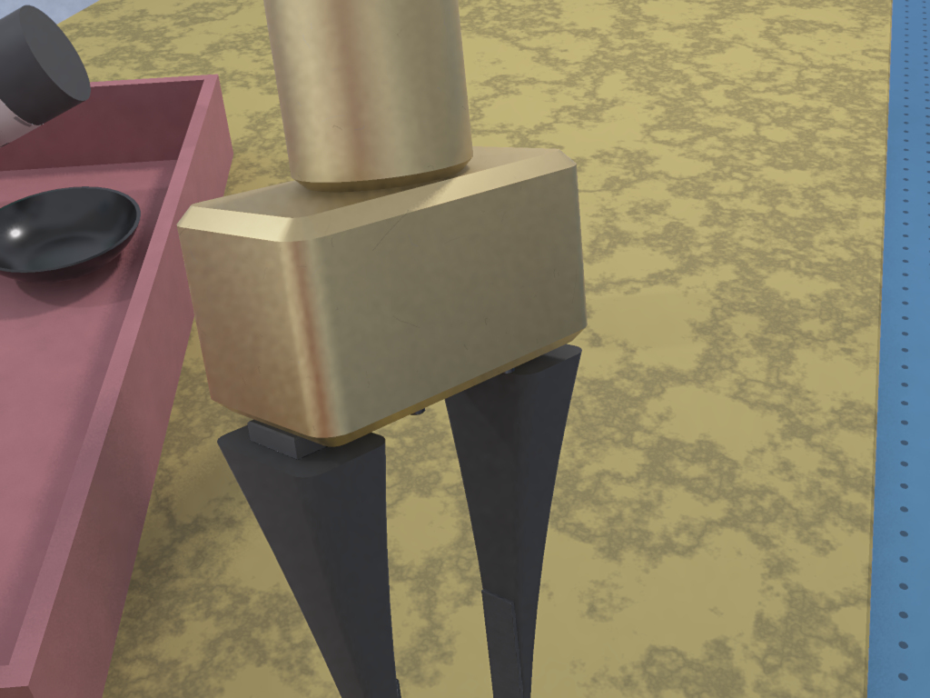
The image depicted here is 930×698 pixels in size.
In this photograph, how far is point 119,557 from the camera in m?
0.515

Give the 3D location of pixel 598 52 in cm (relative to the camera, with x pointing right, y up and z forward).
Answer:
(14.1, 31.2, 107.0)

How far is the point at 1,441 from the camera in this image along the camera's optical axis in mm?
615

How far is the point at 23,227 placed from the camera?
2.594ft

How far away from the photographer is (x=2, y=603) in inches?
20.36

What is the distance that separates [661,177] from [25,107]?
496 mm

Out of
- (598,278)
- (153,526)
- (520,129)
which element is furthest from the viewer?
(520,129)

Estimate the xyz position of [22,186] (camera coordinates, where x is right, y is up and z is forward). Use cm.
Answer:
(-38.0, 13.9, 87.3)

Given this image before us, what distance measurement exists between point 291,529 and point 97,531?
10.32 inches

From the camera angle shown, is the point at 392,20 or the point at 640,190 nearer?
the point at 392,20

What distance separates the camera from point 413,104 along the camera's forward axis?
24.4 centimetres

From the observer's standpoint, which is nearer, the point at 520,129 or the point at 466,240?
the point at 466,240

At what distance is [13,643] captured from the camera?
497 mm

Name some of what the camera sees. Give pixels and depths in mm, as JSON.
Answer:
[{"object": "bowl", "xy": [64, 233], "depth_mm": 800}]

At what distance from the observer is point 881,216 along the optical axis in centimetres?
78.8

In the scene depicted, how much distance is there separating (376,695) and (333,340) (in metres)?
0.114

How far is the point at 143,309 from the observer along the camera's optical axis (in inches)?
23.36

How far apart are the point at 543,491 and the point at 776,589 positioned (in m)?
0.244
